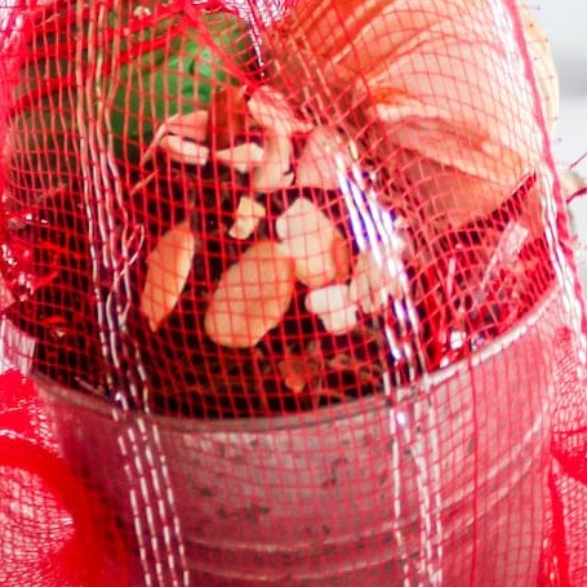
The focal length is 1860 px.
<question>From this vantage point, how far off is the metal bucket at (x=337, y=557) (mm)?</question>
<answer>385 millimetres</answer>
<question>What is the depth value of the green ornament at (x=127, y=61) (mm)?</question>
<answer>372 millimetres</answer>
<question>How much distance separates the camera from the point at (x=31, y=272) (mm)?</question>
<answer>390 millimetres</answer>
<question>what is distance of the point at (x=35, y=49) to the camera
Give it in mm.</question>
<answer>382 millimetres</answer>
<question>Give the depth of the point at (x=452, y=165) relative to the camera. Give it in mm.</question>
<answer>374 millimetres</answer>
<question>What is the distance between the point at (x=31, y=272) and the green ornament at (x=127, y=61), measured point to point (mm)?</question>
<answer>51 millimetres</answer>
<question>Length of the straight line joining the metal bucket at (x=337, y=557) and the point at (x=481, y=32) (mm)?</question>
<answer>112 millimetres</answer>
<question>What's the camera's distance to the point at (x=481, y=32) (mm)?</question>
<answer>382 millimetres</answer>
